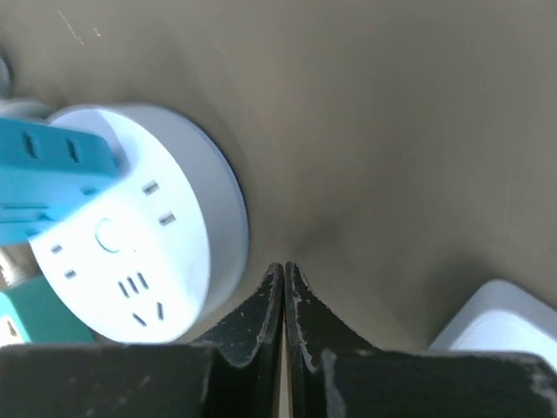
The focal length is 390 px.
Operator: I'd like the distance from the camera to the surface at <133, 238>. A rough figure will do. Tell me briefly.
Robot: Seen from the camera, the surface at <133, 238> lies at a depth of 15 centimetres.
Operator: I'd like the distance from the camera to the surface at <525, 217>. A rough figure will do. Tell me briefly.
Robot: Seen from the camera, the surface at <525, 217> lies at a depth of 11 centimetres.
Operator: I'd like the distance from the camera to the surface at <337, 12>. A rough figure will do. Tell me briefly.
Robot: Seen from the camera, the surface at <337, 12> lies at a depth of 13 centimetres.
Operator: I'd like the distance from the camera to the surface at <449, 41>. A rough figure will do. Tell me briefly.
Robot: Seen from the camera, the surface at <449, 41> lies at a depth of 11 centimetres.
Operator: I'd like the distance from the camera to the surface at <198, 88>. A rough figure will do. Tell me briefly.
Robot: Seen from the camera, the surface at <198, 88> lies at a depth of 16 centimetres.
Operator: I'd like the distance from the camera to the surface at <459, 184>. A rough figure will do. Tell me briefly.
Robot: Seen from the camera, the surface at <459, 184> lies at a depth of 12 centimetres.
